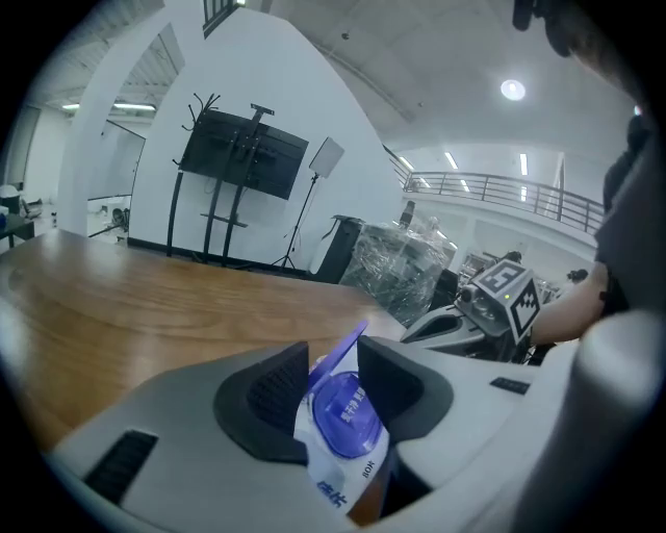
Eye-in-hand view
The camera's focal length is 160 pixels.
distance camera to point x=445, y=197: 3.9 m
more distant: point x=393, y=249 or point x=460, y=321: Point x=393, y=249
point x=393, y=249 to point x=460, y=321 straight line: 0.8 m
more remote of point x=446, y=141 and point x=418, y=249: Point x=446, y=141
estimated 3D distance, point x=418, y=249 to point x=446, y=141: 6.2 m
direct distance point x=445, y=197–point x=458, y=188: 0.5 m
